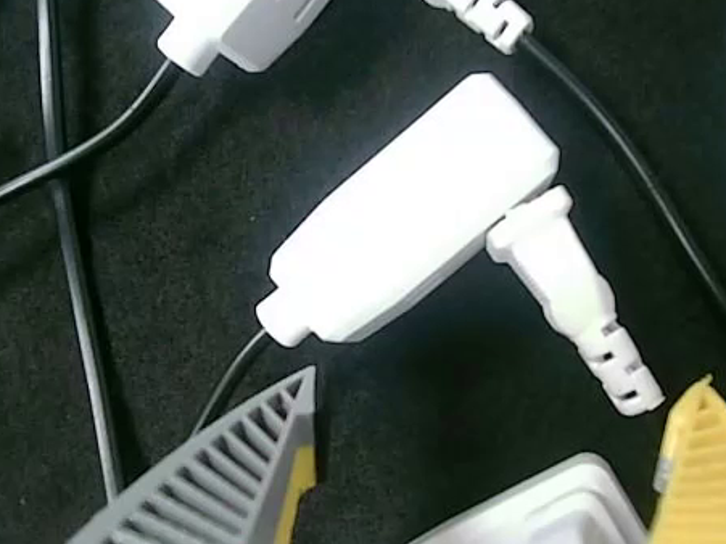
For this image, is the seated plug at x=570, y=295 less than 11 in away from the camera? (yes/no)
Yes.
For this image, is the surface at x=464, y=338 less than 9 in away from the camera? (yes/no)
Yes.
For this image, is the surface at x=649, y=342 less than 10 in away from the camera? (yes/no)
Yes.
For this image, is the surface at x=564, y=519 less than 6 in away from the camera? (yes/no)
Yes.
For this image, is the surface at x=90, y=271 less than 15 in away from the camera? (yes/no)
Yes.
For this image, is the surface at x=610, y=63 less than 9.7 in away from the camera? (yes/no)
Yes.
